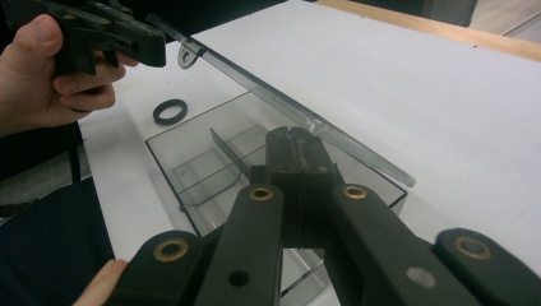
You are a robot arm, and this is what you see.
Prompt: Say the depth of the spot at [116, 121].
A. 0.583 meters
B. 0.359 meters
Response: B

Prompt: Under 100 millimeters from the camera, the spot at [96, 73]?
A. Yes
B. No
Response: B

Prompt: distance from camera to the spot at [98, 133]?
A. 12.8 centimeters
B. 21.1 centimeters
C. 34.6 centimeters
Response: C

